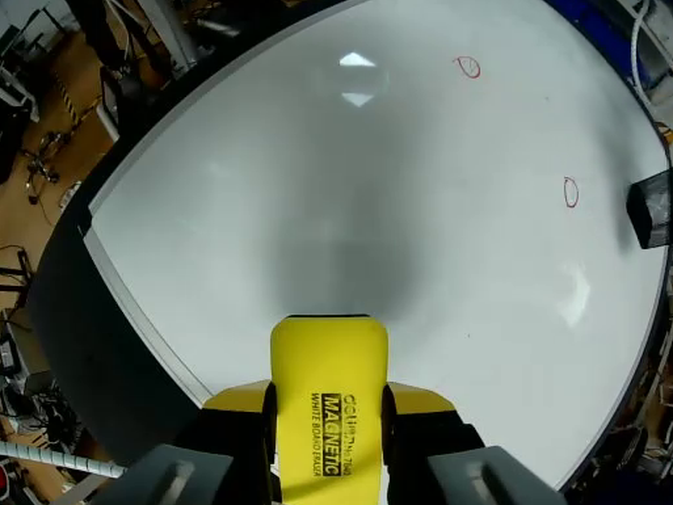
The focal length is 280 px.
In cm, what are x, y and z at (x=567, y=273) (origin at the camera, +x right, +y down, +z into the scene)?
(20.9, 1.6, 18.5)

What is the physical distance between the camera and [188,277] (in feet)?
0.582

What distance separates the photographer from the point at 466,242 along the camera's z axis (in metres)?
0.186

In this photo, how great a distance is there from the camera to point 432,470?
0.147 ft

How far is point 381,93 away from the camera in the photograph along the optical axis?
0.201 m

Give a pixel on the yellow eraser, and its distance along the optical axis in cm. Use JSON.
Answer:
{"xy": [326, 404], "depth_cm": 9.1}

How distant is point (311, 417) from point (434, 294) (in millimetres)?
124

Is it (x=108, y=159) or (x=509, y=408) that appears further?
(x=108, y=159)

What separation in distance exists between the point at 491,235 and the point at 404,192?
2.96 inches

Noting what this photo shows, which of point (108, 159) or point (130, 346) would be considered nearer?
point (130, 346)

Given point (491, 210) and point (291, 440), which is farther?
point (491, 210)

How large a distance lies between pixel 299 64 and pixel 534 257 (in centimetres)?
25.9

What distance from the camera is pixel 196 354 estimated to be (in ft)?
0.557

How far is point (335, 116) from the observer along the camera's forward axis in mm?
197

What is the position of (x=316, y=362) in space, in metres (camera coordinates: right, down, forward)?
(-0.007, 0.041, 0.098)

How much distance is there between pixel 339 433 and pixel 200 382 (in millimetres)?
132

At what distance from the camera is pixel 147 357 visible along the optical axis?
0.550ft

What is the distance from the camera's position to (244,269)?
0.179 meters
